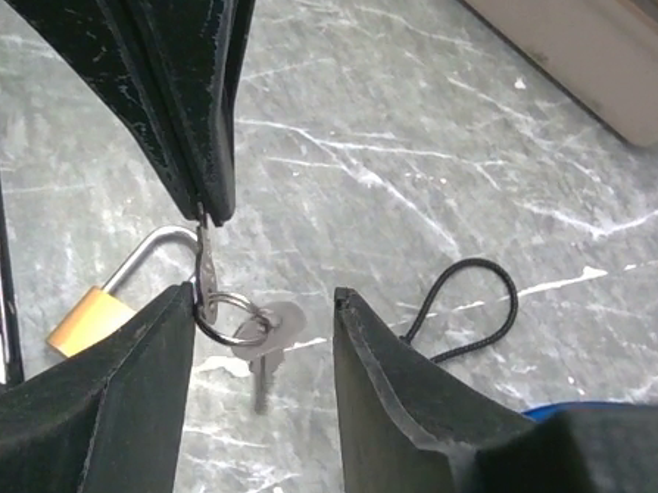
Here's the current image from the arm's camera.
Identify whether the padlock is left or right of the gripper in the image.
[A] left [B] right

A

